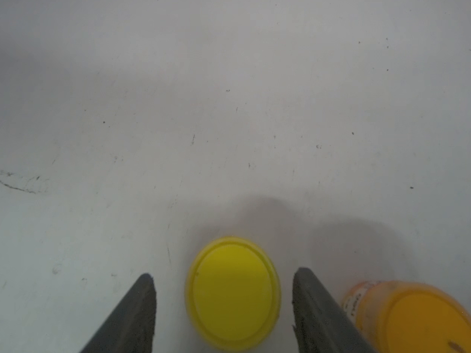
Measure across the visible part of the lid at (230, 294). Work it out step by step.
True size ≈ 3.6 cm
Opposite edges: (185, 294), (280, 294)
Apparent size = 280 − 185 = 95 px
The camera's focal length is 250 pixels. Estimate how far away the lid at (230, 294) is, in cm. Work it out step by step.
Distance = focal length × true size / apparent size = 250 × 3.6 / 95 = 9.5 cm
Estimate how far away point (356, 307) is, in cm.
10.2
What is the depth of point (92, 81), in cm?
17.9
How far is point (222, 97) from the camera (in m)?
0.170
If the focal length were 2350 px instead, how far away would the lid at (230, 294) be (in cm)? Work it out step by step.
Distance = focal length × true size / apparent size = 2350 × 3.6 / 95 = 89.1 cm
